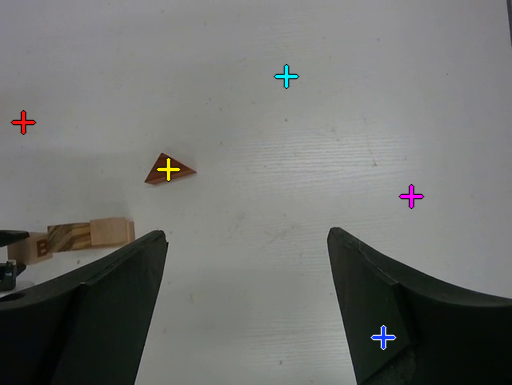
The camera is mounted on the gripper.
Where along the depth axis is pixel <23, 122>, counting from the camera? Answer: approx. 0.419 m
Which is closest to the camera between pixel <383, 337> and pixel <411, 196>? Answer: pixel <383, 337>
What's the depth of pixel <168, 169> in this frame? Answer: approx. 0.375 m
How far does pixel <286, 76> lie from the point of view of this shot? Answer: approx. 0.403 m
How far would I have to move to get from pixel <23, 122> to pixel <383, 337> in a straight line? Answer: approx. 0.501 m
